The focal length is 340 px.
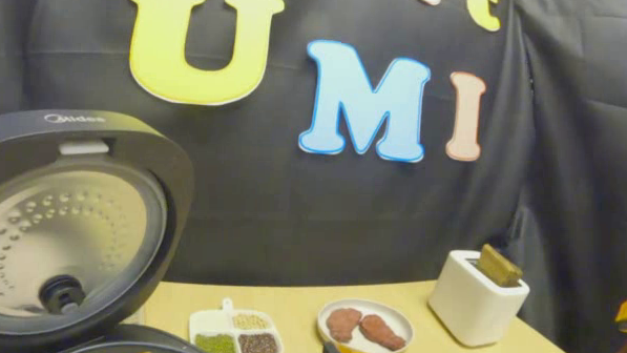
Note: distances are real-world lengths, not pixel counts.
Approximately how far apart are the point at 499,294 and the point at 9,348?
787 mm

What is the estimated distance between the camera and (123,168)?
0.21 m

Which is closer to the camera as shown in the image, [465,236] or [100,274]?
[100,274]

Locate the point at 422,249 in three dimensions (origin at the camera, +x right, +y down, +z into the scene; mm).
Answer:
(373, 265, 1056)

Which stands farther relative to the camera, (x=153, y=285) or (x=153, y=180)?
(x=153, y=285)

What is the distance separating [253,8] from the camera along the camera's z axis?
0.68 meters

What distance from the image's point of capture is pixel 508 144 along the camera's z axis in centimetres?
112.1

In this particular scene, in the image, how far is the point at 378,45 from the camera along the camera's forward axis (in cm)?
83.1

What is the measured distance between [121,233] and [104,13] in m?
0.62

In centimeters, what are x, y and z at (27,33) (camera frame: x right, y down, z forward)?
(-60.7, -39.2, 48.0)

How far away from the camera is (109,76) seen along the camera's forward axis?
59.3 centimetres

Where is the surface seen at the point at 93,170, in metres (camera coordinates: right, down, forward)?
(-0.148, -0.006, 0.193)

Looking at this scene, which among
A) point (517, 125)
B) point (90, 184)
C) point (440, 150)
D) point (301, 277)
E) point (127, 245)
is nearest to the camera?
point (90, 184)

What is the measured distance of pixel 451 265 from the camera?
0.75m

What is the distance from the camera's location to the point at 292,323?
65.0cm

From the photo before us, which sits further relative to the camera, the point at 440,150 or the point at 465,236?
the point at 465,236

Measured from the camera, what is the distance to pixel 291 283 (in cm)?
88.6

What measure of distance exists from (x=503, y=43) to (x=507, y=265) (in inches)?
35.96

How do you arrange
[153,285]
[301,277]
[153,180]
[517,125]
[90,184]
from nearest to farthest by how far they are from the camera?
[90,184]
[153,180]
[153,285]
[301,277]
[517,125]

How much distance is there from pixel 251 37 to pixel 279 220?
503 millimetres

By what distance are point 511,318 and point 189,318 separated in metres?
0.71

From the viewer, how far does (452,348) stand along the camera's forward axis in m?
0.62

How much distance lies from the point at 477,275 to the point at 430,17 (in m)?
0.81
